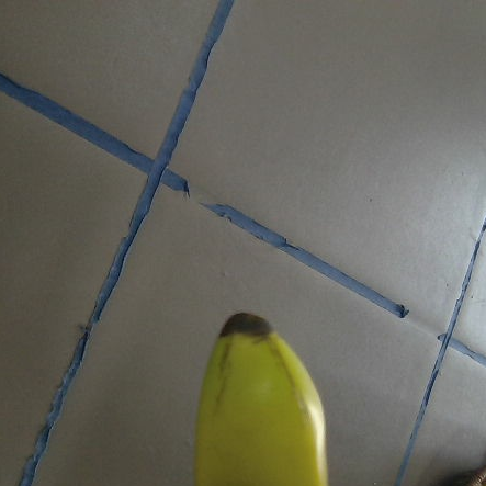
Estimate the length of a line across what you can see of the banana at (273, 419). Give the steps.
True span ≈ 3.9 cm
Edges: (198, 419), (324, 419)
Span in the image = 324 - 198 = 126 px
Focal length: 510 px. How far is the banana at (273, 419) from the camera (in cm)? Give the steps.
Distance from the camera = focal length × true span / span in the image = 510 × 3.9 / 126 = 15.8 cm
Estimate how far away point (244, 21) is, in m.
0.352
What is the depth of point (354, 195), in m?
0.442
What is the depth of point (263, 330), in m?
0.168
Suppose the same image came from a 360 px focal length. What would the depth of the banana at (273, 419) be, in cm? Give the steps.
Distance from the camera = focal length × true span / span in the image = 360 × 3.9 / 126 = 11.1 cm
